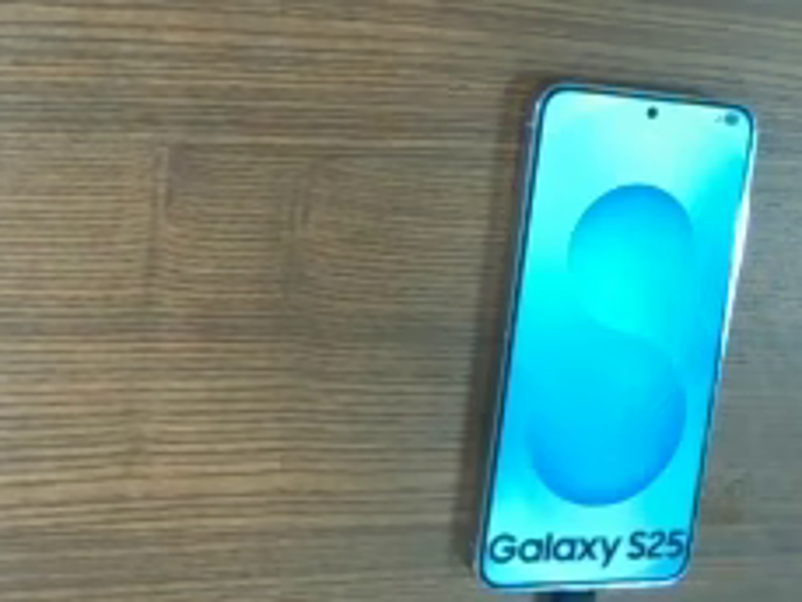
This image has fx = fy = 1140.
Work out how long the phone is.
[1] 146 millimeters
[2] 80 millimeters
[1]

The phone — depth?
[1] 172 millimeters
[2] 321 millimeters
[2]

